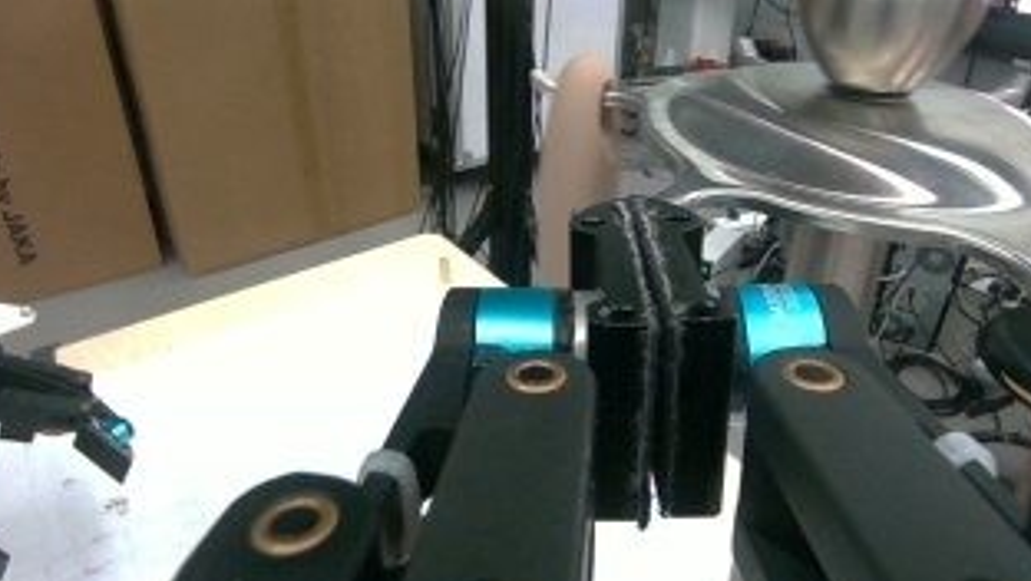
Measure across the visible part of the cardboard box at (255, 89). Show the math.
Real size: about 75.5 cm
Edges: (136, 102), (412, 73)
Size in the image = sqrt((412 - 136)^2 + (102 - 73)^2) = 278 px
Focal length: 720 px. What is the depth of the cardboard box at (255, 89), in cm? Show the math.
Distance = focal length * real size / size in the image = 720 * 75.5 / 278 = 195.5 cm
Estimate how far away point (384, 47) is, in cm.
212.7
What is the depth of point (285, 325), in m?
0.73
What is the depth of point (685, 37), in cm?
323.2
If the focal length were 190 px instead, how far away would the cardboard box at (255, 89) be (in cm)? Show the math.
Distance = focal length * real size / size in the image = 190 * 75.5 / 278 = 51.6 cm
